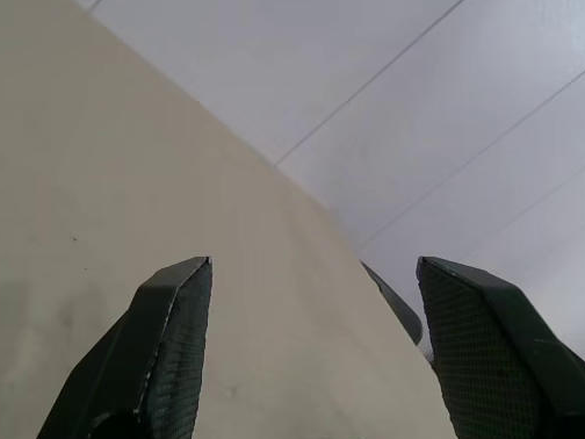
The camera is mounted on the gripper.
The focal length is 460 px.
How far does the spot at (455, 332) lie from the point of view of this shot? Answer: 8.7 centimeters
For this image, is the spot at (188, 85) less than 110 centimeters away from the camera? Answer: Yep
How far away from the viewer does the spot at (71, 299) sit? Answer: 19.8 centimeters
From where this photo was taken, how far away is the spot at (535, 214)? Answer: 101.4 centimeters
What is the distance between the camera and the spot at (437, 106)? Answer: 82.2 centimeters
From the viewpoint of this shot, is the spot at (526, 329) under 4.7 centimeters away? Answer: Nope
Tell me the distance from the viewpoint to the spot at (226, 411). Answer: 23.0 centimeters
